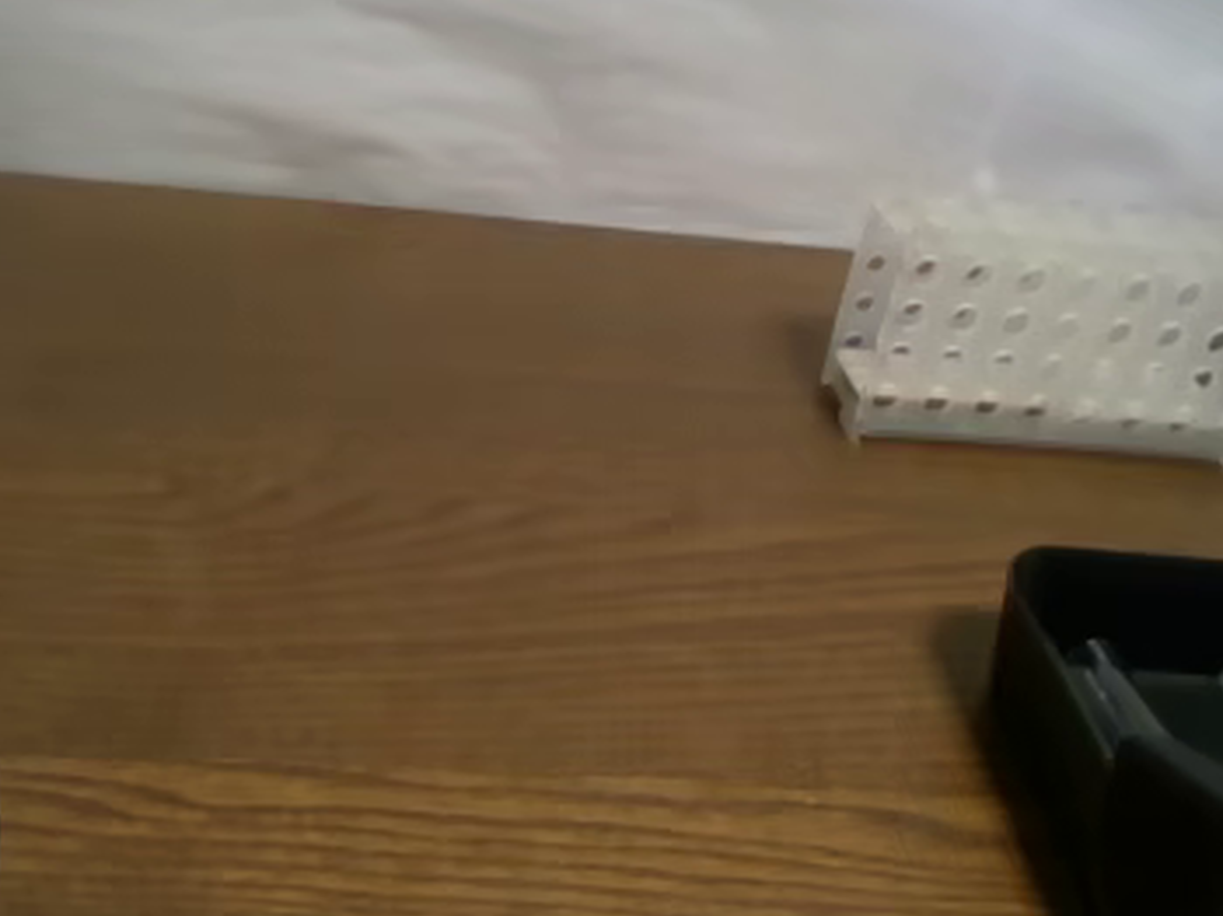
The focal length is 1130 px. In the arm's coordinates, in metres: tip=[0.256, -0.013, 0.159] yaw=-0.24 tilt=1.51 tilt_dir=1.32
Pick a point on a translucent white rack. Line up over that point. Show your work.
Translucent white rack: at (1053, 326)
Where the gripper would land: below the image
Error right in the image ≈ 0.212 m
Error up in the image ≈ 0.347 m
Image right, in the arm's axes = (cos(yaw), sin(yaw)) = (cos(-0.24), sin(-0.24)) = (0.971, -0.238)
Image up, in the arm's axes = (-sin(yaw), cos(yaw)) = (0.238, 0.971)
Move = error right * image right + error up * image up = 0.212 * (0.971, -0.238) + 0.347 * (0.238, 0.971) = (0.288, 0.286) m
Target = tip + move = (0.256, -0.013) + (0.288, 0.286) = (0.544, 0.273) m
Length of the move = sqrt(0.288^2 + 0.286^2) = 0.406 m
Lined up before moving (within 0.02 m)? 0.406 >= 0.02, so no
